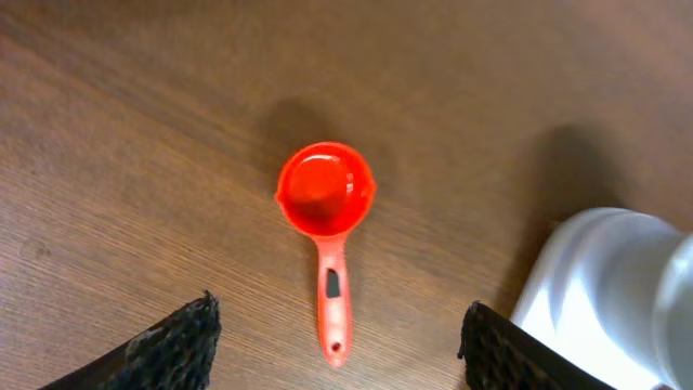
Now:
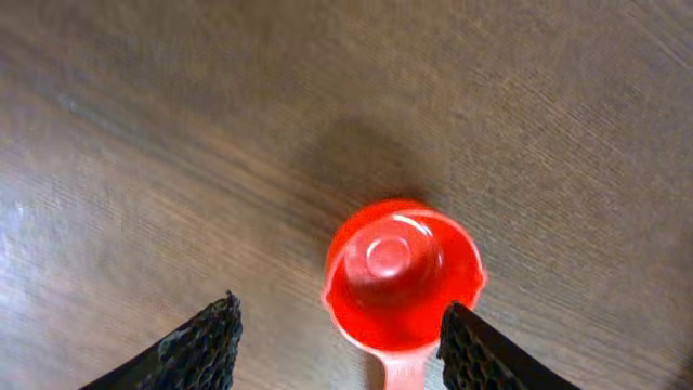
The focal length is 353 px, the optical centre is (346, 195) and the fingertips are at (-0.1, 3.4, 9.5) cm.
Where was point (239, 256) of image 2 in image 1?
[220, 187]
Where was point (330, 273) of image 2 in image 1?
[280, 185]
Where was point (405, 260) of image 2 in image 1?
[328, 186]
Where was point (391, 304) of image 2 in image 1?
[320, 215]
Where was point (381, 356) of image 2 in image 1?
[314, 239]
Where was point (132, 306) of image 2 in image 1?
[145, 222]
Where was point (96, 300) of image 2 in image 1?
[120, 218]
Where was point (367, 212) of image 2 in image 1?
[302, 151]
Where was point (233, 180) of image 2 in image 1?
[214, 138]
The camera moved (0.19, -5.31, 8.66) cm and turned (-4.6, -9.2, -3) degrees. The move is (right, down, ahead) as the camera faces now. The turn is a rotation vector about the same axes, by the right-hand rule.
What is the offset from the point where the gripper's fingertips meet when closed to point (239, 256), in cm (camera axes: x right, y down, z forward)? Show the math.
In image 1: (220, 187)
Lens distortion: small
With the camera's turn undone = (220, 187) rotated by (4.6, 9.2, 3) degrees = (282, 155)
Shift in y = 155 - 256 = -101 px
Pixels from centre = 155 - 195 = -40 px
Depth = (focal length * move down - pixels from centre * move ahead) / shift = (353 * (-5.31) - (-40) * 8.66) / (-101) = (-1874.43 - (-346.4)) / (-101) = -1528.03 / (-101) = 15.1 cm
Right of the camera = (x - centre x) * depth / focal length = (239 - 346) * 15.1 / 353 = -4.6 cm
Down from the camera = (y - centre y) * depth / focal length = (256 - 195) * 15.1 / 353 = 2.6 cm
From the fingertips = (right, down, depth) - fingertips = (-4.6, 2.6, 15.1) - (-0.1, 3.4, 9.5) = (-4.5, -0.8, 5.6) cm
Would the fingertips close on that exact spot? no
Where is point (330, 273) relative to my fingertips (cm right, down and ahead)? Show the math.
In image 1: (280, 185)
Lens distortion: small
With the camera's turn undone = (280, 185) rotated by (4.6, 9.2, 3) degrees = (339, 155)
Shift in y = 155 - 273 = -118 px
Pixels from centre = 155 - 195 = -40 px
Depth = (focal length * move down - pixels from centre * move ahead) / shift = (353 * (-5.31) - (-40) * 8.66) / (-118) = (-1874.43 - (-346.4)) / (-118) = -1528.03 / (-118) = 12.9 cm
Right of the camera = (x - centre x) * depth / focal length = (330 - 346) * 12.9 / 353 = -0.6 cm
Down from the camera = (y - centre y) * depth / focal length = (273 - 195) * 12.9 / 353 = 2.9 cm
From the fingertips = (right, down, depth) - fingertips = (-0.6, 2.9, 12.9) - (-0.1, 3.4, 9.5) = (-0.5, -0.5, 3.4) cm
Would the fingertips close on that exact spot? no
